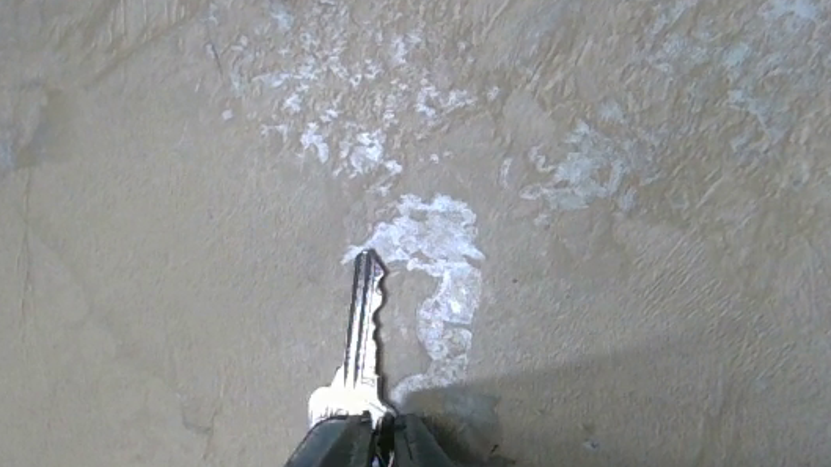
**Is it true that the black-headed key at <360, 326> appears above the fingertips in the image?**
yes

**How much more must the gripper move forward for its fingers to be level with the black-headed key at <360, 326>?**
about 2.0 centimetres

